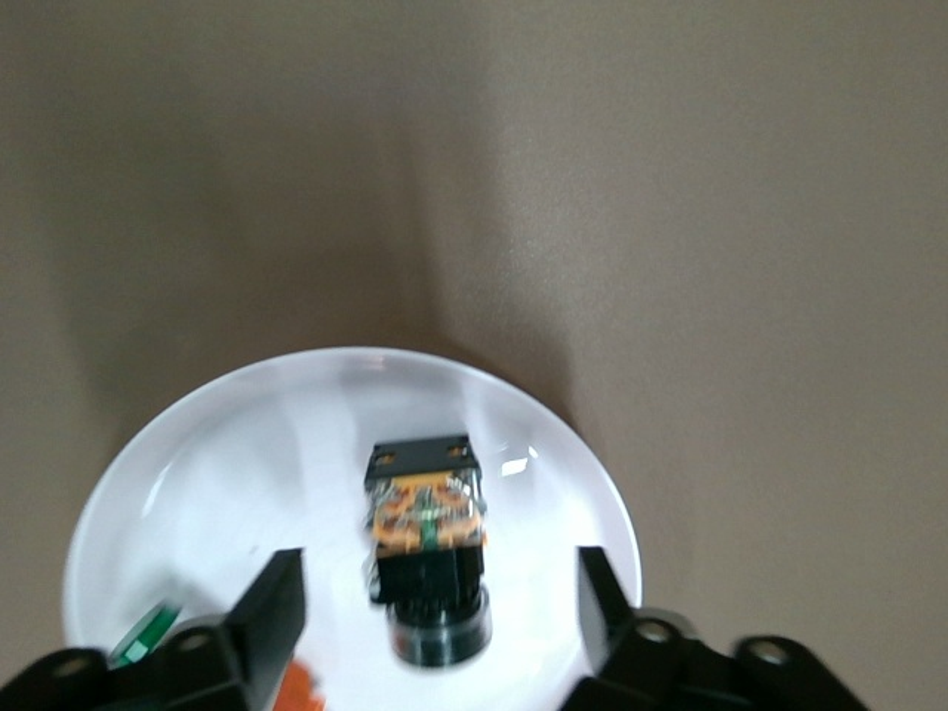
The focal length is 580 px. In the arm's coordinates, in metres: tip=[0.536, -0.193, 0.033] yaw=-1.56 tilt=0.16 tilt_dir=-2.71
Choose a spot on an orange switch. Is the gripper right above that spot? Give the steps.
Orange switch: pixel (427, 541)
Where the gripper would land: (439, 557)
Gap right in the picture ~ -0.003 m
Gap up in the picture ~ 0.005 m
Picture right, in the arm's axes = (cos(yaw), sin(yaw)) = (cos(-1.56), sin(-1.56)) = (0.011, -1.000)
Picture up, in the arm's axes = (-sin(yaw), cos(yaw)) = (1.000, 0.011)
Move = gap right * picture right + gap up * picture up = -0.003 * (0.011, -1.000) + 0.005 * (1.000, 0.011) = (0.005, 0.003) m
Goal = tip + move = (0.536, -0.193) + (0.005, 0.003) = (0.541, -0.190) m
Length of the move = sqrt(0.005**2 + 0.003**2) = 0.006 m
Lined up (within 0.02 m)? 0.006 < 0.02, so yes
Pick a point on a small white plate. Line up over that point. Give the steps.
Small white plate: pixel (194, 445)
Where the gripper would land: (439, 557)
Gap right in the picture ~ -0.076 m
Gap up in the picture ~ 0.028 m
Picture right, in the arm's axes = (cos(yaw), sin(yaw)) = (cos(-1.56), sin(-1.56)) = (0.011, -1.000)
Picture up, in the arm's axes = (-sin(yaw), cos(yaw)) = (1.000, 0.011)
Move = gap right * picture right + gap up * picture up = -0.076 * (0.011, -1.000) + 0.028 * (1.000, 0.011) = (0.027, 0.076) m
Goal = tip + move = (0.536, -0.193) + (0.027, 0.076) = (0.563, -0.117) m
Length of the move = sqrt(0.027**2 + 0.076**2) = 0.081 m
Lined up before moving (within 0.02 m)? 0.081 >= 0.02, so no
